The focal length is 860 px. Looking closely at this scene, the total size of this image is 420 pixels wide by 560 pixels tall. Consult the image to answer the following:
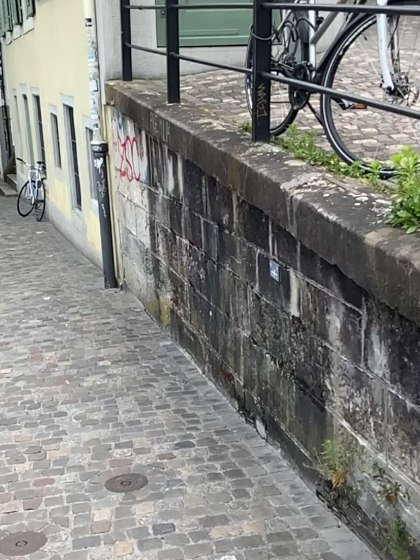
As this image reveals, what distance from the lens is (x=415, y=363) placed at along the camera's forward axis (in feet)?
8.65

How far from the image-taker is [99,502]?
358 cm

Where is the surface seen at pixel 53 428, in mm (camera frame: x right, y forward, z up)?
(-809, 4454, -772)

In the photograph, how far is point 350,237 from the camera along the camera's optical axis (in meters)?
2.79

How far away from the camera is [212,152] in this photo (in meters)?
4.28

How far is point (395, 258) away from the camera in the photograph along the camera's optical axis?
8.31 feet

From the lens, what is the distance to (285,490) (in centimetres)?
359

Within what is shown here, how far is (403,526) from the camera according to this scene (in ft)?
9.06

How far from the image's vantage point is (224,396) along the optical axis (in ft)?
16.0

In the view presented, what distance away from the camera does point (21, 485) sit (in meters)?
3.78
